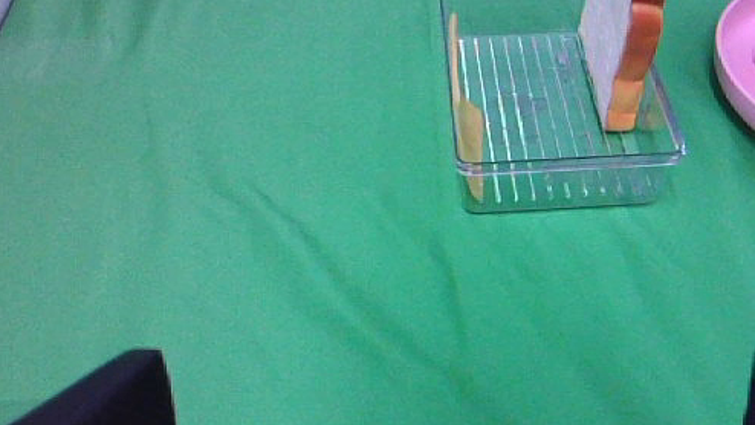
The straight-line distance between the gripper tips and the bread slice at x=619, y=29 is 376 millimeters.
